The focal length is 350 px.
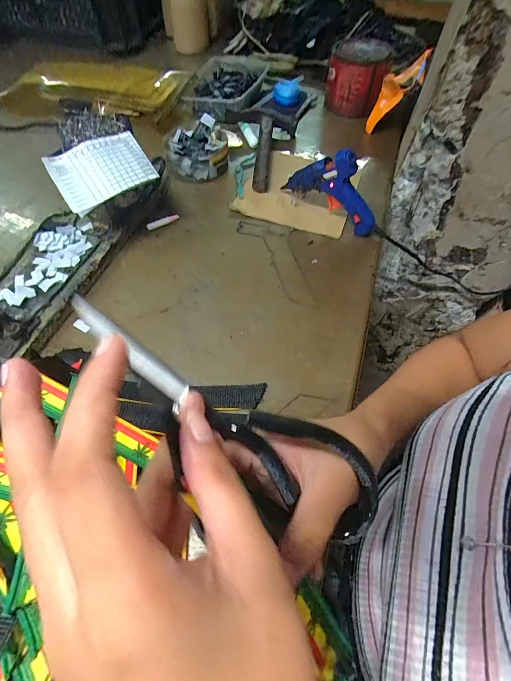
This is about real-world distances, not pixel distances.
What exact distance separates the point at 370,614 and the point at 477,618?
14.7cm

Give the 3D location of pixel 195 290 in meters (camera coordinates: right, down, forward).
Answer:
(-0.073, -0.060, 0.423)

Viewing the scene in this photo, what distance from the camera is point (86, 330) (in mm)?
396

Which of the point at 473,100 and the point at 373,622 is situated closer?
the point at 373,622

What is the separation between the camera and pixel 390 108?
566 mm

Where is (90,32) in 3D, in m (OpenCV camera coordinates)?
(-0.375, -0.700, 0.800)

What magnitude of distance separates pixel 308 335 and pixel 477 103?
0.943 ft

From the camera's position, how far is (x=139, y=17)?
0.802 metres

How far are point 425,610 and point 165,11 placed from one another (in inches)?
44.26

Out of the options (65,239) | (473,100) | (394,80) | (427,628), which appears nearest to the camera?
(427,628)

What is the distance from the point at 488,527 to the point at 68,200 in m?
0.452

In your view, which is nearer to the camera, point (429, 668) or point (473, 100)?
point (429, 668)

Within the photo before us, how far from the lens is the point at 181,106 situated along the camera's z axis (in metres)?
0.661

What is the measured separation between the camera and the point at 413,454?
9.94 inches

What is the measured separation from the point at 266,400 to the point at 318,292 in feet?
0.499

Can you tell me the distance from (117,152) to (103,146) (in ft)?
0.049

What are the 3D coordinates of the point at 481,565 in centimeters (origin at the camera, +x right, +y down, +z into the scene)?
(11.4, 11.3, 17.7)

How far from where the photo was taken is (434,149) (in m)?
0.430

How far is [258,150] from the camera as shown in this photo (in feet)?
1.816

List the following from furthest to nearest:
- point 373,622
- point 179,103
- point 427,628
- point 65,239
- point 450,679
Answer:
point 179,103 → point 65,239 → point 373,622 → point 427,628 → point 450,679

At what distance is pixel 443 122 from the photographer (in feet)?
1.276

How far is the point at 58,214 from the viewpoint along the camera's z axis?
463 millimetres

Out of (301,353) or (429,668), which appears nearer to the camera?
(429,668)
